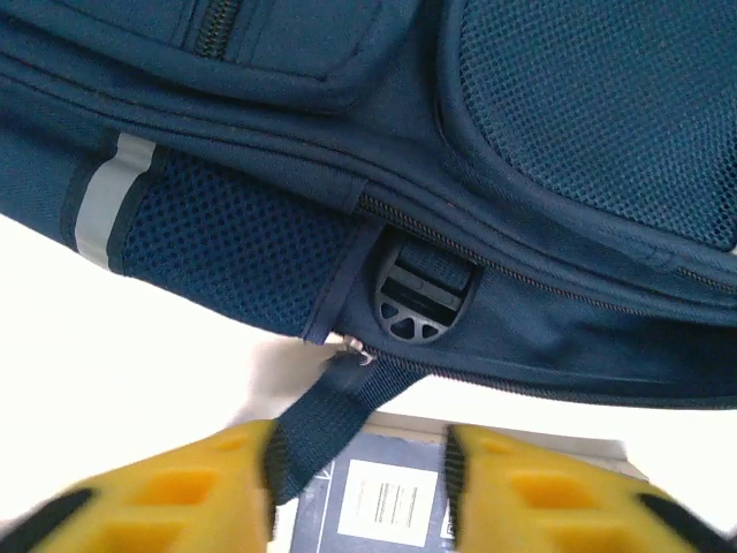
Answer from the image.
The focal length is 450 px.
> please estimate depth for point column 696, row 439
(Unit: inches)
7.3 inches
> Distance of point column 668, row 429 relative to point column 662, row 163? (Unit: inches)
5.0 inches
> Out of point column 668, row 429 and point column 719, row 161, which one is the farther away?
Point column 668, row 429
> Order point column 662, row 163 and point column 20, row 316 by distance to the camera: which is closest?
Point column 662, row 163
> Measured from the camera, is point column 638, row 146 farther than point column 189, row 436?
No
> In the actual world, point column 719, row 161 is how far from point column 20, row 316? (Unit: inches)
9.0 inches
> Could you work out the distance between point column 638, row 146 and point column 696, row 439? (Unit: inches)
5.6 inches
